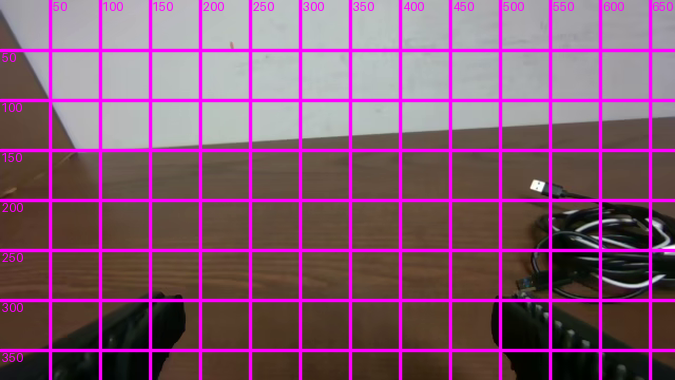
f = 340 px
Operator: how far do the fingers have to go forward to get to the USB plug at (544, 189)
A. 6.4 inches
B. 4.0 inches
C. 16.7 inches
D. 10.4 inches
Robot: D
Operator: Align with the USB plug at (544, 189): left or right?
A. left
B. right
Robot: B
